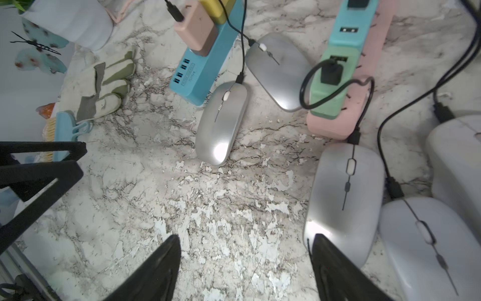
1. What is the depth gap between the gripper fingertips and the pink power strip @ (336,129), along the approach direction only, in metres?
~0.092m.
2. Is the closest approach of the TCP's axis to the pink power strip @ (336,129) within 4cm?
No.
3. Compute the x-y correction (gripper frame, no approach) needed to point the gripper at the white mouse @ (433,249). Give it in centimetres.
Right by 14.7cm, down by 3.4cm.
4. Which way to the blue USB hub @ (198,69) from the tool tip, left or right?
Left.
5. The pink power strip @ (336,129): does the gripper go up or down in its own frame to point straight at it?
Up.
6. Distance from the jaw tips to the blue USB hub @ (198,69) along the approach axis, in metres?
~0.199m.
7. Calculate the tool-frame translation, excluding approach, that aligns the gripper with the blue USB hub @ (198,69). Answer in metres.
Left by 0.065m, up by 0.076m.
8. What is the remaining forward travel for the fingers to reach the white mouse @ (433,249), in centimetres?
~2.2cm.
